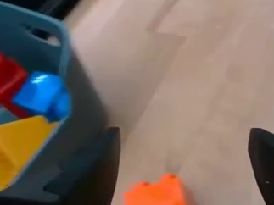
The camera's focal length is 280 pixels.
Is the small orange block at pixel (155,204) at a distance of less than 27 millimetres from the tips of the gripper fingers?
no
